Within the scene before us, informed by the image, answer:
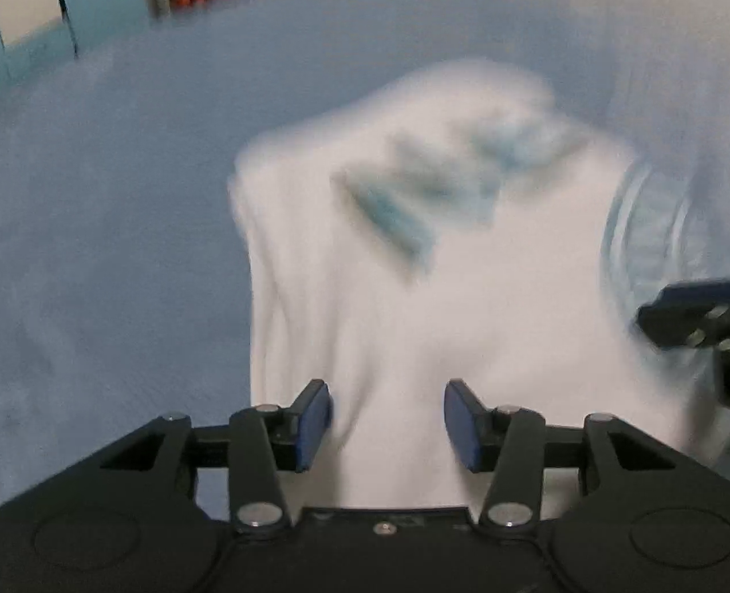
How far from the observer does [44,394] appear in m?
0.204

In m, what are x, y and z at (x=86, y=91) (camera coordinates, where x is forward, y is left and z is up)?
(0.629, 0.534, 0.388)

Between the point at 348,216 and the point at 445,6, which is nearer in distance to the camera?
the point at 348,216

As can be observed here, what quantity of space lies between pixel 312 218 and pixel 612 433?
8.46 inches

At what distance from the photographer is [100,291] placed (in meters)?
0.261

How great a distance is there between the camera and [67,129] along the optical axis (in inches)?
20.06

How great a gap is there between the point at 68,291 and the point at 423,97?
0.342m

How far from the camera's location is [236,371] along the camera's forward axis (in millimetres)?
208

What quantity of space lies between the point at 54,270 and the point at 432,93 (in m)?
0.370

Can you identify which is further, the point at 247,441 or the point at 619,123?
the point at 619,123

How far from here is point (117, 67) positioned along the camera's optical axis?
0.692m

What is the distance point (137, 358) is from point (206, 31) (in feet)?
2.628

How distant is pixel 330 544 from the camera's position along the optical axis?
58mm

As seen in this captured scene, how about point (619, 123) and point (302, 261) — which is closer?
point (302, 261)

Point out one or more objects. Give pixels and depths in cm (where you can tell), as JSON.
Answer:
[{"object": "blue bedspread", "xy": [80, 259], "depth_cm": 29.0}, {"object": "pale wall", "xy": [664, 0], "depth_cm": 91.0}, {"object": "folded white T-shirt", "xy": [492, 304]}]

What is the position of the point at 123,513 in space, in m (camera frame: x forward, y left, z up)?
(0.057, 0.041, -0.036)

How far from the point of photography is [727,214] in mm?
241

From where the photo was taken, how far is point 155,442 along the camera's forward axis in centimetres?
8.8
